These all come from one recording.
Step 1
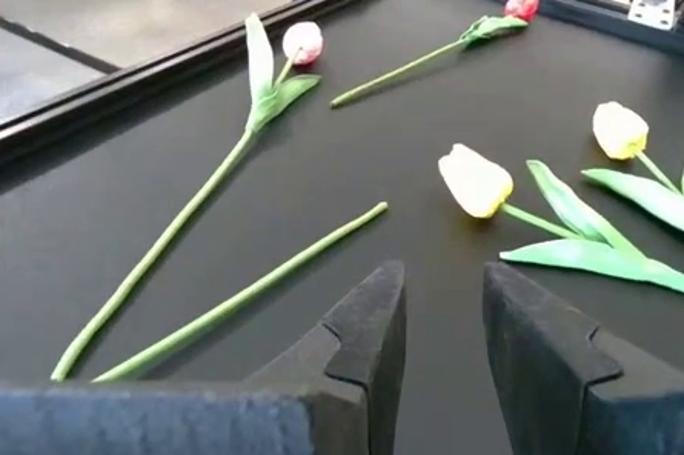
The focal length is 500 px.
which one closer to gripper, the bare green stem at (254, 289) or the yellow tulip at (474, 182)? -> The bare green stem
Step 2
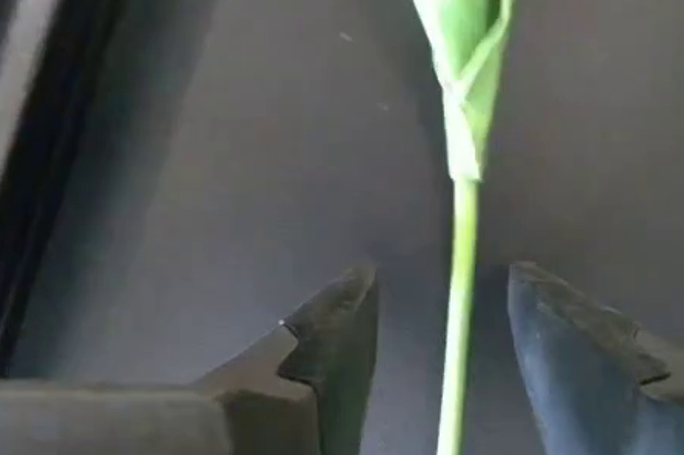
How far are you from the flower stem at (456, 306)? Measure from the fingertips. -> About 4 millimeters
